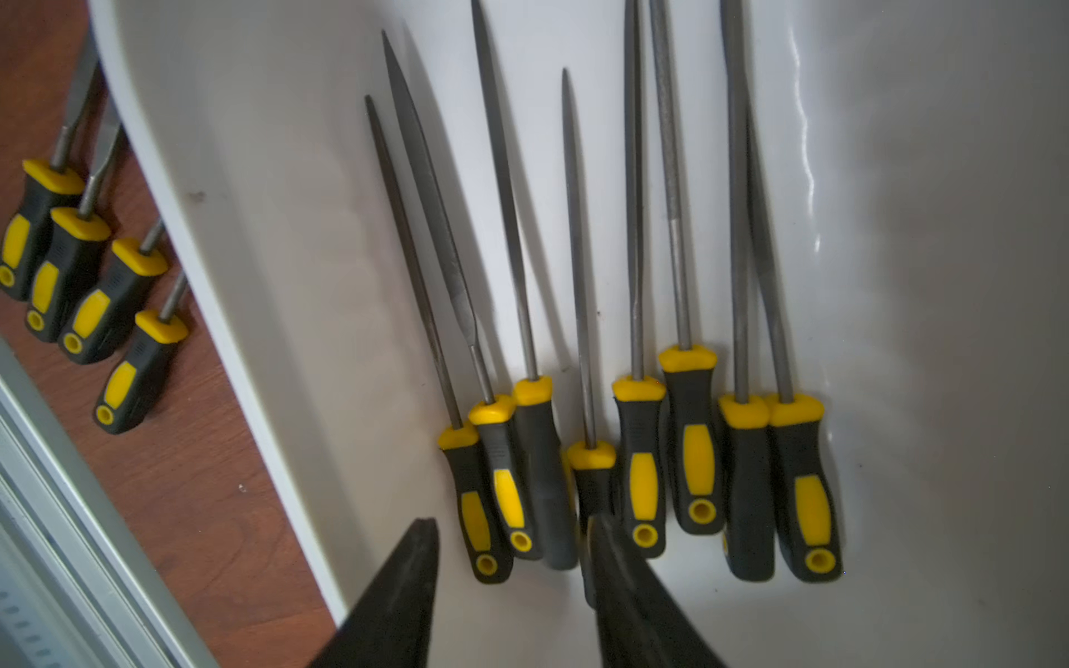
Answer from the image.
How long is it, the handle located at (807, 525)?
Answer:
Estimated 5.7 cm.
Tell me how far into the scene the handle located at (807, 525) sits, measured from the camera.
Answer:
Roughly 12.0 cm.
